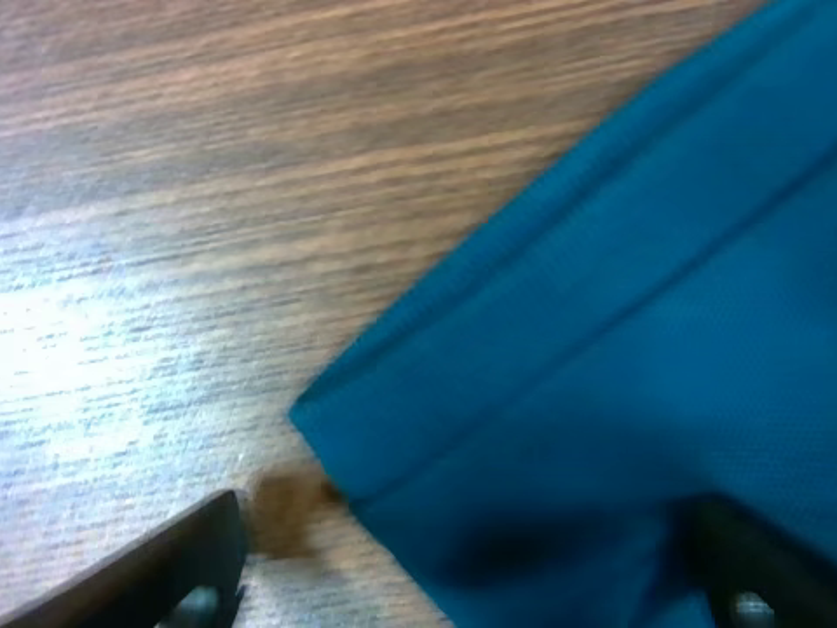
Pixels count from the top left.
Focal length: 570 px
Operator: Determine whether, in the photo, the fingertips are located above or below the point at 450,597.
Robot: In the photo, the fingertips are above the point at 450,597.
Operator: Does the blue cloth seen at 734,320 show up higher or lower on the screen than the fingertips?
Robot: In the camera image, the blue cloth seen at 734,320 appears higher than the fingertips.
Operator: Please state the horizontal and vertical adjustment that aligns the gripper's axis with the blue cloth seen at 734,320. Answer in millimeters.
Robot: The in-plane displacement from the gripper axis to the blue cloth seen at 734,320 amounts to 41mm to the right and 32mm up.
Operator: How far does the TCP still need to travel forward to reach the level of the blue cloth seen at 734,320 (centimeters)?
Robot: In the gripper's forward direction, the gap from the tips to the blue cloth seen at 734,320 measures 1.2cm.
